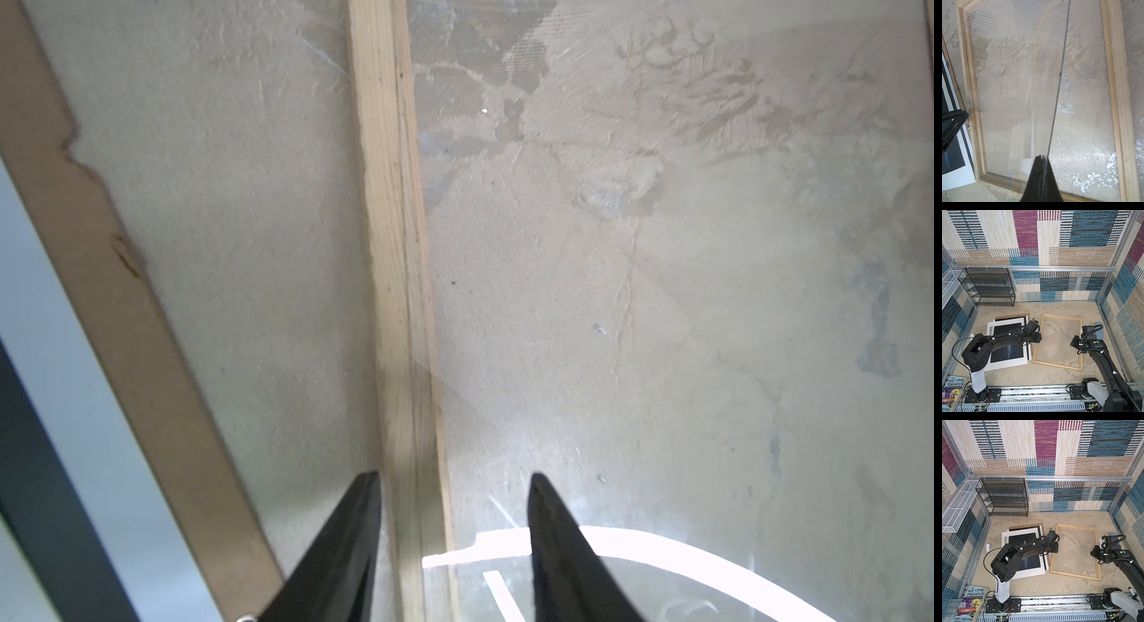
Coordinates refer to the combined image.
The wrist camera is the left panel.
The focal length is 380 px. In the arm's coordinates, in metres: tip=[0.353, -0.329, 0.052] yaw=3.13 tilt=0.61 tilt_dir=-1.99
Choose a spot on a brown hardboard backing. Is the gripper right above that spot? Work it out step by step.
Brown hardboard backing: pixel (103, 230)
Spot straight below the gripper: (425, 458)
Error right in the image ≈ -0.090 m
Error up in the image ≈ 0.064 m
Image right, in the arm's axes = (cos(yaw), sin(yaw)) = (cos(3.13), sin(3.13)) = (-1.000, 0.012)
Image up, in the arm's axes = (-sin(yaw), cos(yaw)) = (-0.012, -1.000)
Move = error right × image right + error up × image up = -0.090 × (-1.000, 0.012) + 0.064 × (-0.012, -1.000) = (0.089, -0.065) m
New position = tip + move = (0.353, -0.329) + (0.089, -0.065) = (0.442, -0.394) m
Length of the move = √(0.089² + (-0.065)²) = 0.110 m
Lined up (within 0.02 m)? 0.110 ≥ 0.02, so no
